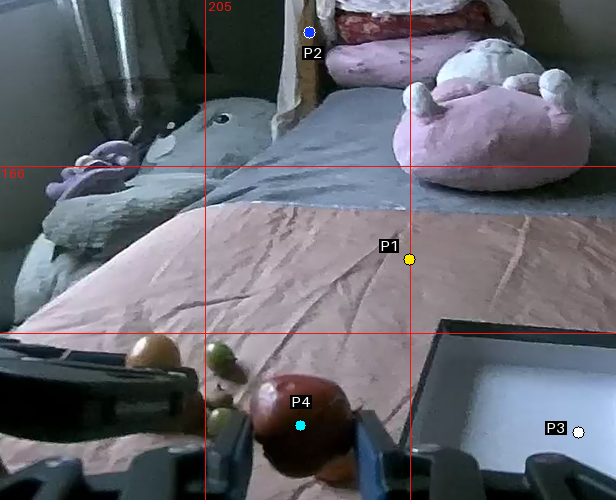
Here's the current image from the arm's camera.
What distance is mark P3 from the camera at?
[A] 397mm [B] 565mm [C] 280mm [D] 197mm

A

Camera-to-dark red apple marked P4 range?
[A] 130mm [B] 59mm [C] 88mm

A

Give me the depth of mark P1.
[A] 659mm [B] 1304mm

A

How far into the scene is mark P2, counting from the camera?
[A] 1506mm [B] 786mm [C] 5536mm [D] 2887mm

A

